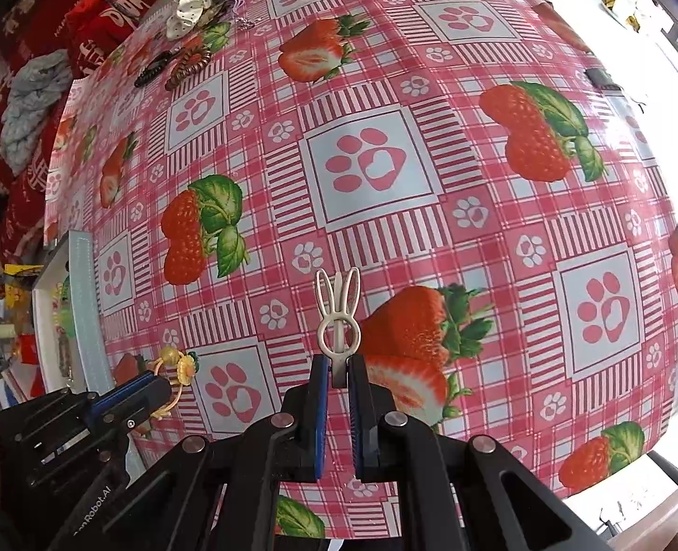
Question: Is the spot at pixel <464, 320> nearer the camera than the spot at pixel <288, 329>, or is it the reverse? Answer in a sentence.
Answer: That's the spot at pixel <464, 320>.

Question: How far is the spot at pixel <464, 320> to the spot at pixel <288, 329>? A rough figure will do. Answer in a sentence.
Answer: That's roughly 4 inches.

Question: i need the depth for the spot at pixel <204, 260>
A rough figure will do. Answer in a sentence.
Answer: I'd say 7 inches.

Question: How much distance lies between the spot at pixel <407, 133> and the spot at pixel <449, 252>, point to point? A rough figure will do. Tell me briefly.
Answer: roughly 3 inches

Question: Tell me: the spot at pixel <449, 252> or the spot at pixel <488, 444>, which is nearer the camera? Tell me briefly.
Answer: Should be the spot at pixel <488, 444>.

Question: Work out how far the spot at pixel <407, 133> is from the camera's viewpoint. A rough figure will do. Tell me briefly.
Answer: Roughly 6 inches.

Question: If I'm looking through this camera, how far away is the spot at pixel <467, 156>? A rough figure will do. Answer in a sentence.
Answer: That's 6 inches.

